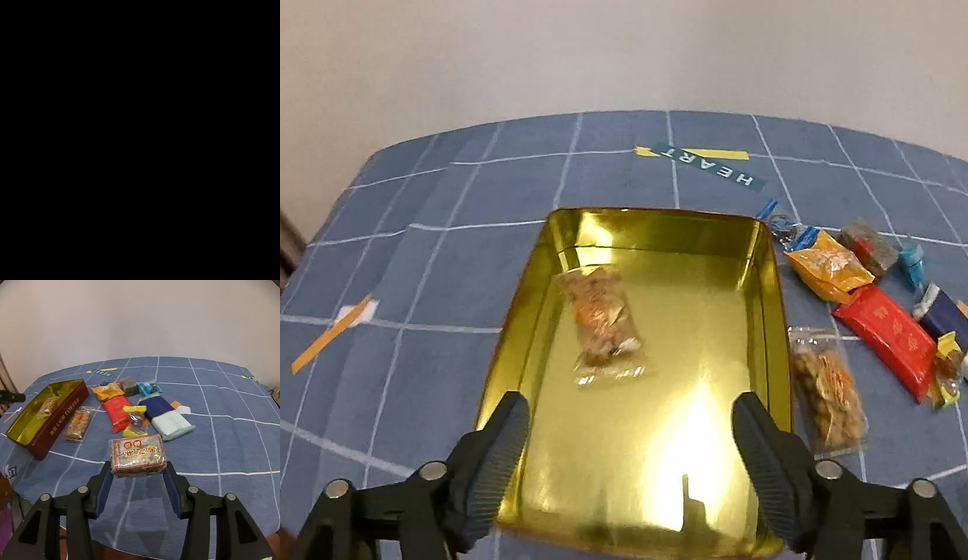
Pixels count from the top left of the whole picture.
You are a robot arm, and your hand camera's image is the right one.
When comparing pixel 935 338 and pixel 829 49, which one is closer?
pixel 935 338

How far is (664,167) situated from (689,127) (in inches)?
4.19

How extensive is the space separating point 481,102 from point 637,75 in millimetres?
243

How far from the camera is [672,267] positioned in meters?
0.304

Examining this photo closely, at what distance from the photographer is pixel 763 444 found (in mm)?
81

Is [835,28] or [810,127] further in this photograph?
[810,127]

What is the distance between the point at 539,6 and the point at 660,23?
161 millimetres

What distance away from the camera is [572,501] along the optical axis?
19.4cm

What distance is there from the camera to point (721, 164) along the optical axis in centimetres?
39.9

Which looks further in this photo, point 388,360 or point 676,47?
point 676,47

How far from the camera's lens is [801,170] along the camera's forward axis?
38.9cm

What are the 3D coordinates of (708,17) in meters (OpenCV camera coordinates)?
(0.106, -0.344, 0.372)

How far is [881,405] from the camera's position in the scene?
21.2cm

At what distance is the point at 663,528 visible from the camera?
0.594 ft

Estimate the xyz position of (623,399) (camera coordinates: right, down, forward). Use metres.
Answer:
(-0.001, 0.081, 0.236)

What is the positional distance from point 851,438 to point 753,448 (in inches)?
6.57

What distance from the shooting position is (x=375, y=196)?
43.4 cm
